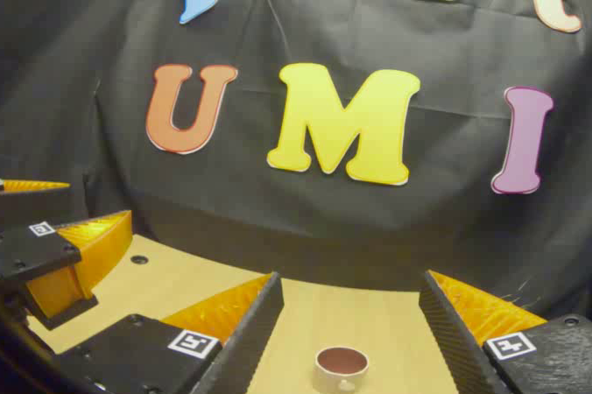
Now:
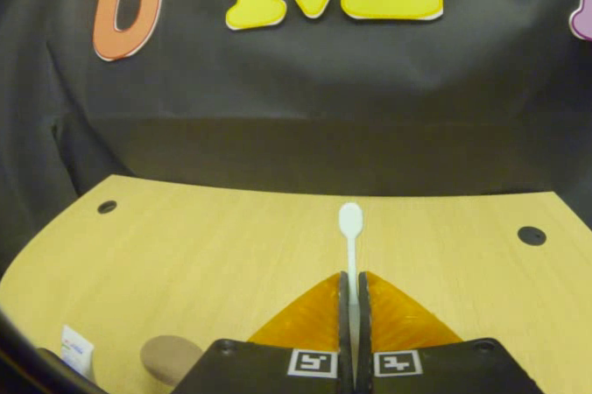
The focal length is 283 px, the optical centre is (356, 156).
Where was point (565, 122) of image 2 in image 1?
[486, 246]
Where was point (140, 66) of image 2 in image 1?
[189, 165]
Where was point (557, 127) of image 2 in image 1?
[479, 250]
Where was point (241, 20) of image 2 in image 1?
[278, 162]
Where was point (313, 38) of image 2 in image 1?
[325, 186]
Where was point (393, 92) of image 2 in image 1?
[369, 226]
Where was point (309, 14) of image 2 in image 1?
[325, 170]
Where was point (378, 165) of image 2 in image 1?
[352, 270]
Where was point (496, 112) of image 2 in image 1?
[435, 242]
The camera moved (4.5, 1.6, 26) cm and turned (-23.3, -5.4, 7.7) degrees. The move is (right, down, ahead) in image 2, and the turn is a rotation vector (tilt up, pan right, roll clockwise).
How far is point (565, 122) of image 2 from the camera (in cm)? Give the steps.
Match in image 1: (486, 246)
Lens distortion: too large to triangulate
Depth ≈ 39.9 cm
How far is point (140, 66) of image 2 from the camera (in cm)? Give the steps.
Match in image 1: (189, 165)
Lens distortion: too large to triangulate
Depth ≈ 41.4 cm
